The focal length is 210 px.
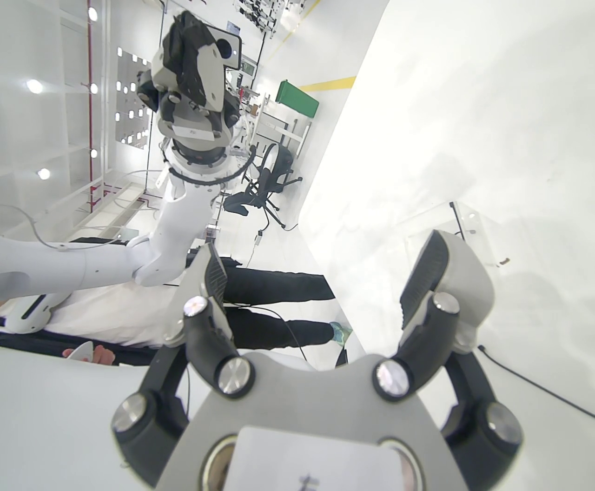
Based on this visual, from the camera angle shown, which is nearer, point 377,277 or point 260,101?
point 377,277

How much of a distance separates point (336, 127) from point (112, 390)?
0.609 meters

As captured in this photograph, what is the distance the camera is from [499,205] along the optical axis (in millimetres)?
200

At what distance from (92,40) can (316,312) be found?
290.97 inches

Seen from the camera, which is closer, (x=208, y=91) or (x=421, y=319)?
(x=421, y=319)

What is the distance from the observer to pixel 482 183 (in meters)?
0.216

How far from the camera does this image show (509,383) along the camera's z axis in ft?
0.548

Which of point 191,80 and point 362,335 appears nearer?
point 191,80

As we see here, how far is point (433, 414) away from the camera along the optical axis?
208 mm

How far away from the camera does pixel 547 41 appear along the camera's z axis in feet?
0.641

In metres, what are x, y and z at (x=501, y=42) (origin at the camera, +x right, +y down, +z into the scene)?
(0.211, -0.212, 0.233)

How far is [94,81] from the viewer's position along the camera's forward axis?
15.503 ft

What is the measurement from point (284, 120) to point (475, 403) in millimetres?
4138

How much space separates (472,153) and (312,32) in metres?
4.468

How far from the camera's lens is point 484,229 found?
20.5 centimetres

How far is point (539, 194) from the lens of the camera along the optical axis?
0.580 feet

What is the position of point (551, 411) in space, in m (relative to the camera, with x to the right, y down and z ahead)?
(0.168, 0.129, 0.145)
